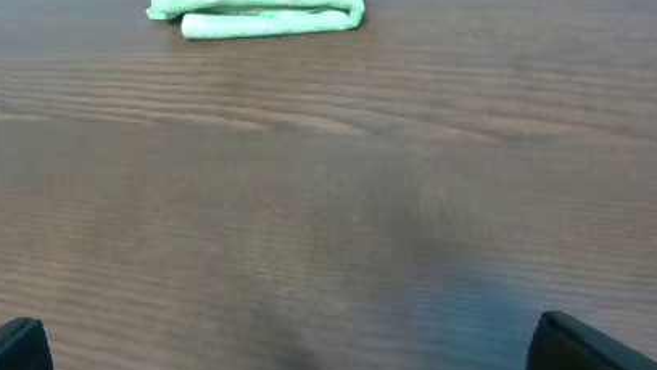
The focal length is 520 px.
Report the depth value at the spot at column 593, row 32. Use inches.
approx. 14.7 in
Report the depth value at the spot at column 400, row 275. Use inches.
approx. 10.1 in
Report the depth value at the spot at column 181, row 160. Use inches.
approx. 12.4 in
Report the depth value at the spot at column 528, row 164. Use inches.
approx. 11.7 in
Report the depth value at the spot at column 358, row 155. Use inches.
approx. 12.2 in
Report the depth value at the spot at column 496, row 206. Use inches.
approx. 11.0 in
